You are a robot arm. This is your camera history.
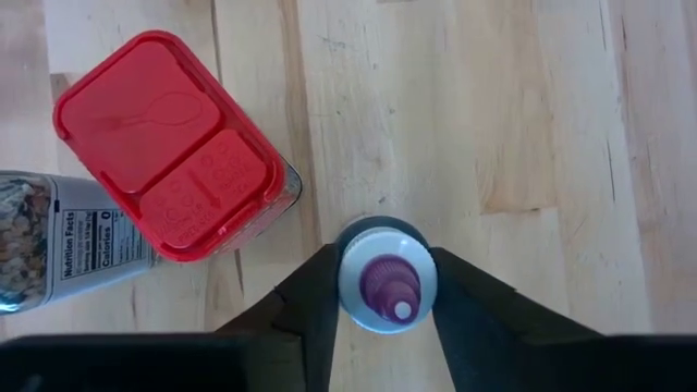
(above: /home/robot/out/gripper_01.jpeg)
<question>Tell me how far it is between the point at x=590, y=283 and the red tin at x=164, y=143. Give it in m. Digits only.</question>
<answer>0.219</answer>
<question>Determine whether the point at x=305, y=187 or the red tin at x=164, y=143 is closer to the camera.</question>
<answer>red tin at x=164, y=143</answer>
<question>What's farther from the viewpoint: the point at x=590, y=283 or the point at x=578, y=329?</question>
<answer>point at x=590, y=283</answer>
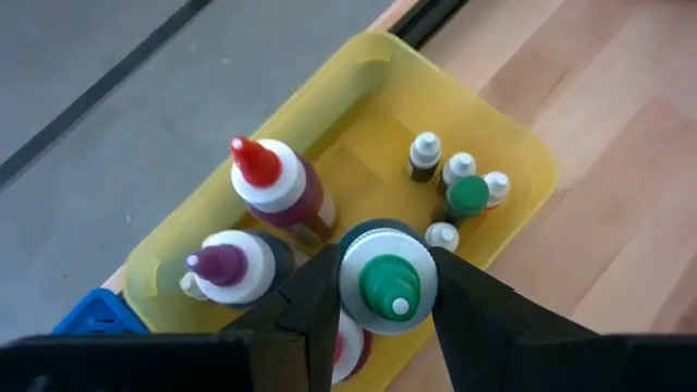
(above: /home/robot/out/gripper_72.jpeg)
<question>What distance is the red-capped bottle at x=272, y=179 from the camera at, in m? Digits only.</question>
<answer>0.134</answer>
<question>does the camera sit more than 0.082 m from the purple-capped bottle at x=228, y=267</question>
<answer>Yep</answer>
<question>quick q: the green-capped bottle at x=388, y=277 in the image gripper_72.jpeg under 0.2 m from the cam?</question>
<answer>Yep</answer>
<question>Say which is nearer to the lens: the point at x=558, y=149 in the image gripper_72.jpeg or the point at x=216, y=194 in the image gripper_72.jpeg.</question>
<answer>point at x=216, y=194 in the image gripper_72.jpeg</answer>
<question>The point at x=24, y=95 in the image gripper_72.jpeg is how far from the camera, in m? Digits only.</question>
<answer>1.309</answer>
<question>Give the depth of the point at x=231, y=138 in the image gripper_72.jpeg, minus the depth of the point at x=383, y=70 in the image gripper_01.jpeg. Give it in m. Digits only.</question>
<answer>0.984</answer>
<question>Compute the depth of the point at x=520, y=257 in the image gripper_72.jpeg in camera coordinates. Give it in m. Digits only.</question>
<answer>0.216</answer>
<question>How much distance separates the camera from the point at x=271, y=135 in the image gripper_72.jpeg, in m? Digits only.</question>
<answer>0.186</answer>
